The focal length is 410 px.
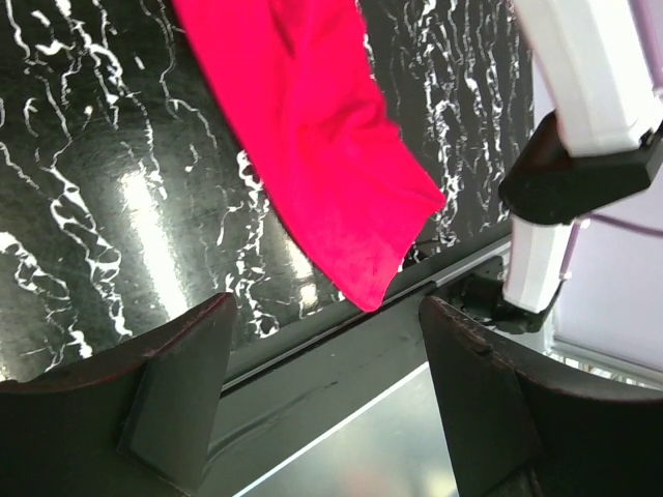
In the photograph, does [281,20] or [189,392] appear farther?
[281,20]

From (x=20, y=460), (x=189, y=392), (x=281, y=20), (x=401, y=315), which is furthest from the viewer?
(x=401, y=315)

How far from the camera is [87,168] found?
1.080 ft

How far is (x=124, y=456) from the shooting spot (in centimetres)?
7.1

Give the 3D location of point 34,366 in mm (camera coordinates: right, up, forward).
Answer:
(-244, -93, 327)

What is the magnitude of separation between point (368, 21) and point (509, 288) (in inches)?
14.69

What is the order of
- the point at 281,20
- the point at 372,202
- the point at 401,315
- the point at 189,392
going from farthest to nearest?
the point at 401,315 → the point at 372,202 → the point at 281,20 → the point at 189,392

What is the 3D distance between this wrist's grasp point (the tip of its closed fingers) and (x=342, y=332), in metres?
0.38

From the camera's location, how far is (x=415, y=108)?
543 millimetres

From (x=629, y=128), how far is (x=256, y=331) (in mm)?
376

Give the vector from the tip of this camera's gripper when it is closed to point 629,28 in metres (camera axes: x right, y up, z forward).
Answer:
(0.182, 0.155, 0.094)

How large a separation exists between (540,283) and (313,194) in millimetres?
284

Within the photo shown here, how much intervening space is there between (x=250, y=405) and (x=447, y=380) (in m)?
0.38

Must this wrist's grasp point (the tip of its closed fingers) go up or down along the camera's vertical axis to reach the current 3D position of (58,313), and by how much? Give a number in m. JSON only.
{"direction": "down", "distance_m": 0.031}

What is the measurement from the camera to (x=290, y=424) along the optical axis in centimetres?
48.8

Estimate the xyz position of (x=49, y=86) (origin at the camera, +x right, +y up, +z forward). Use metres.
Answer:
(-0.218, 0.127, 0.307)

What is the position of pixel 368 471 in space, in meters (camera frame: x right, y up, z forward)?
(0.051, -0.321, 0.586)

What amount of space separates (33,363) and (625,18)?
48.7 centimetres

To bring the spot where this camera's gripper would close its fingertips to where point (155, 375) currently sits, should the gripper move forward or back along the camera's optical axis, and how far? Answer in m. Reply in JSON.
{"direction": "back", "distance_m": 0.066}

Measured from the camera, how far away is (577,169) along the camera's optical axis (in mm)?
300

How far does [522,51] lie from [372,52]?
343 millimetres

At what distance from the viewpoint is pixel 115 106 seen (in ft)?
1.10

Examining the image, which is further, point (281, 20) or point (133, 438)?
point (281, 20)

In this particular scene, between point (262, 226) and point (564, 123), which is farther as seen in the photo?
point (262, 226)

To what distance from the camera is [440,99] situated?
0.57m

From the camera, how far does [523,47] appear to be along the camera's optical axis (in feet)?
2.21

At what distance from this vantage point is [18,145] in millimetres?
301
